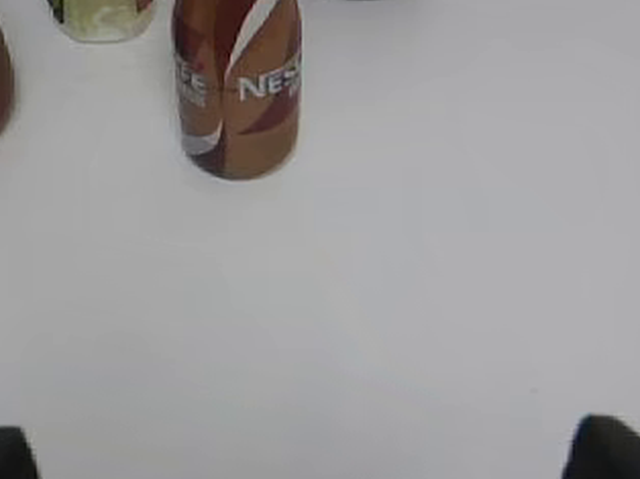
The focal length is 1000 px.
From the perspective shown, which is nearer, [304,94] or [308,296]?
[308,296]

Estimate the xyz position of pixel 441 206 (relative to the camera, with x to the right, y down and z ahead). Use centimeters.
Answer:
(5.6, -1.5, 45.9)

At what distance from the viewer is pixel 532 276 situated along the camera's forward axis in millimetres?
435

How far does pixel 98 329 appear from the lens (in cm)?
40.8

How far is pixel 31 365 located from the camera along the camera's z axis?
1.298ft

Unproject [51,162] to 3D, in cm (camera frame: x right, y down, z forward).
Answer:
(-12.5, -3.6, 46.8)

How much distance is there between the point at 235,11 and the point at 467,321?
0.517 feet

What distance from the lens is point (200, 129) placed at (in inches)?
17.55

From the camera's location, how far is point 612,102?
0.509 metres

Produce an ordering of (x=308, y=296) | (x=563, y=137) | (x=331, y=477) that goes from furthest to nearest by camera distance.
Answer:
(x=563, y=137)
(x=308, y=296)
(x=331, y=477)

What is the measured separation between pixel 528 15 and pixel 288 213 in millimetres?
196

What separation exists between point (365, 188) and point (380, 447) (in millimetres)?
135

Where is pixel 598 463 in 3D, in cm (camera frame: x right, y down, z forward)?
(2.9, 2.3, 10.3)

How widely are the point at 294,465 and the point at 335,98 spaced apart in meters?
0.205

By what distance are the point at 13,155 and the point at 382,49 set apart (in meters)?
0.195

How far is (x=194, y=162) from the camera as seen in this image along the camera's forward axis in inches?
18.41

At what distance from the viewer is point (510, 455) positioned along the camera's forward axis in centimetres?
37.8

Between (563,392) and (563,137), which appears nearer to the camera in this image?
(563,392)

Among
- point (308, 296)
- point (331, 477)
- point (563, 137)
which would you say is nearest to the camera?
point (331, 477)

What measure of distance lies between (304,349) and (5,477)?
0.993ft

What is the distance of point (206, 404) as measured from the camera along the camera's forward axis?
38.7 centimetres

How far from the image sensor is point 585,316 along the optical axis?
421mm

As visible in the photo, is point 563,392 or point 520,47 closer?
point 563,392
